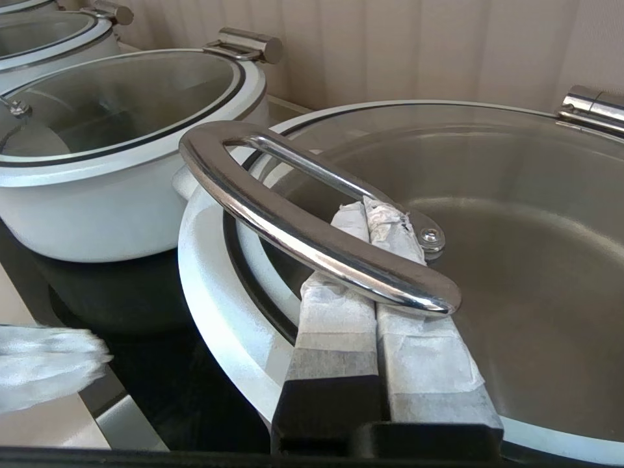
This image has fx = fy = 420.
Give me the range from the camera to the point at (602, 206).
Approximately 27.1 centimetres.
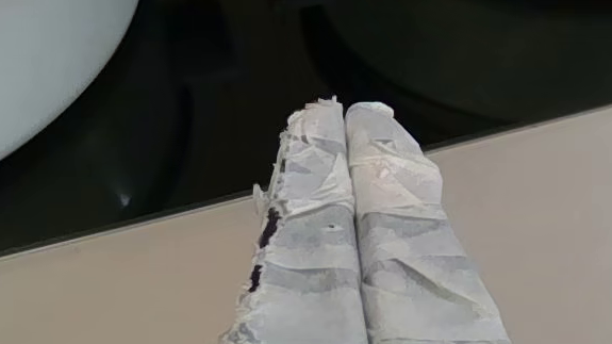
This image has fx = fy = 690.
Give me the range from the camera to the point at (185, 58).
Approximately 36.4 centimetres.
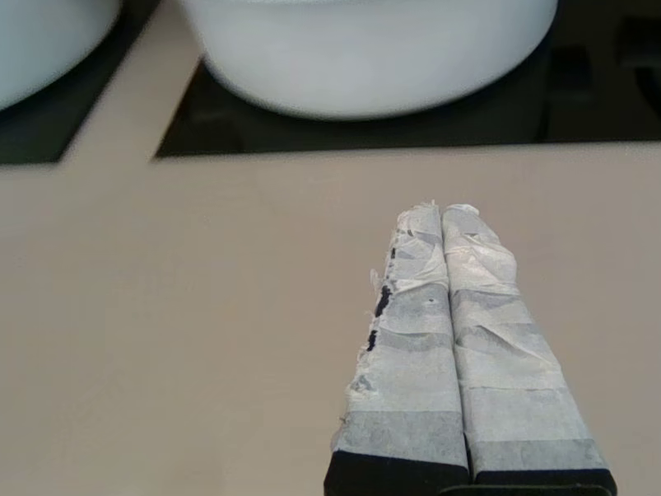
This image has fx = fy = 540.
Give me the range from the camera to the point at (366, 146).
Approximately 40.2 centimetres.
